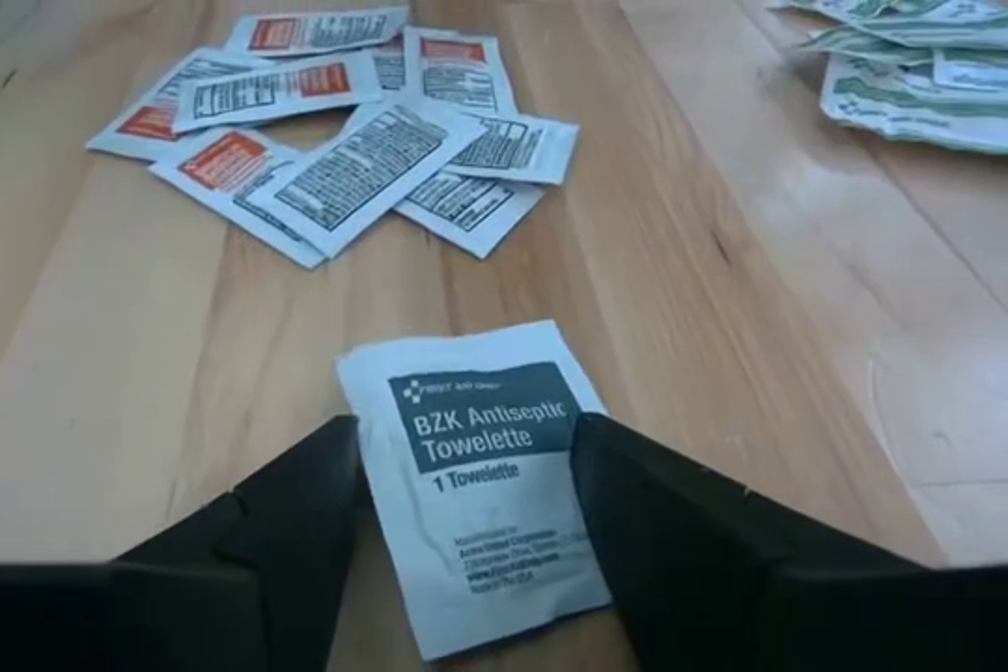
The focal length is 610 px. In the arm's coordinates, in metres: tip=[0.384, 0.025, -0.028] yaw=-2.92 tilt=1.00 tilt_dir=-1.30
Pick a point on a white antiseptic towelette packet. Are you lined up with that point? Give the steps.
White antiseptic towelette packet: at (467, 475)
Where the gripper would land if lowered vertically: (472, 446)
Gap right in the image ≈ -0.001 m
Gap up in the image ≈ -0.005 m
Image right, in the arm's axes = (cos(yaw), sin(yaw)) = (cos(-2.92), sin(-2.92)) = (-0.976, -0.220)
Image up, in the arm's axes = (-sin(yaw), cos(yaw)) = (0.220, -0.976)
Move = gap right × image right + gap up × image up = -0.001 × (-0.976, -0.220) + (-0.005) × (0.220, -0.976) = (0.000, 0.005) m
Goal = tip + move = (0.384, 0.025) + (0.000, 0.005) = (0.384, 0.030) m
Length of the move = √(0.000² + 0.005²) = 0.005 m
Lined up (within 0.02 m)? 0.005 < 0.02, so yes
